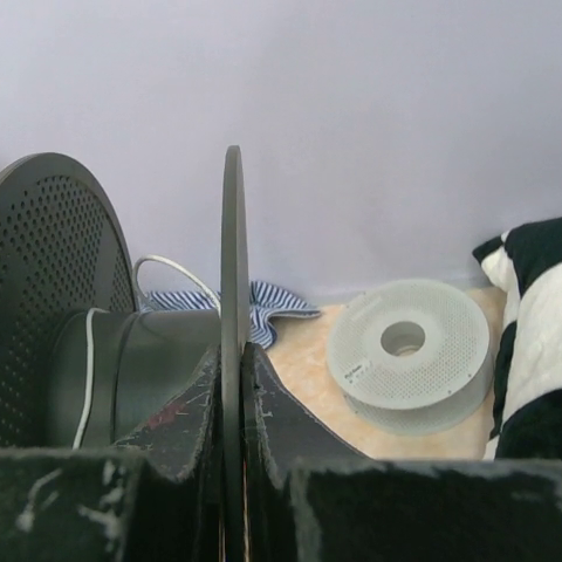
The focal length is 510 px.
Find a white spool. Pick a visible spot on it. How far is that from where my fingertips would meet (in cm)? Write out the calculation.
Where the fingertips would meet: at (238, 354), depth ≈ 14.9 cm
White spool: at (412, 358), depth ≈ 60.9 cm
Forward = object depth − fingertip depth = 60.9 − 14.9 = 46.0 cm
Right of the fingertips ≈ 19.7 cm
Down from the fingertips ≈ 6.9 cm
Total distance = √(forward² + right² + down²) = √(46.0² + 19.7² + 6.9²) = 50.5 cm
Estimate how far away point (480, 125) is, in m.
0.597
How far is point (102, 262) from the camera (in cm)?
20.0
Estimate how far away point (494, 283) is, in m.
0.672
